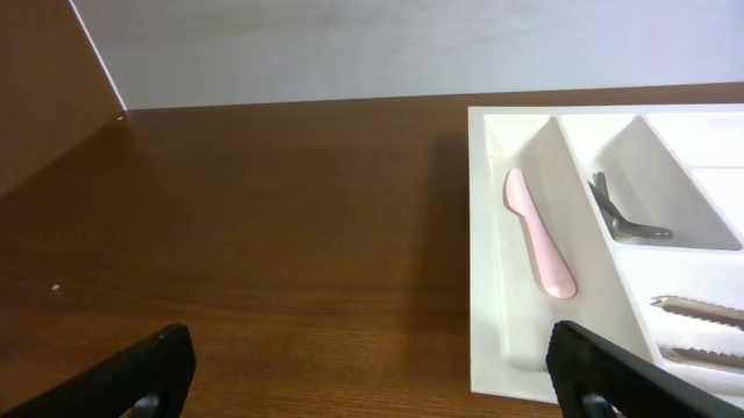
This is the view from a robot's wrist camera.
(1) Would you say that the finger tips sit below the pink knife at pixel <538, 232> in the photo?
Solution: yes
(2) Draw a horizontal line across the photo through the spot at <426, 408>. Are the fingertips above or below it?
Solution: above
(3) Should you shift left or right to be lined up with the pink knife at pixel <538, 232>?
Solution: right
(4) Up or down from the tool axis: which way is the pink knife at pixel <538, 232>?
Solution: down
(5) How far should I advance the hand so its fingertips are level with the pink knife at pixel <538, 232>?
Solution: 0.224m
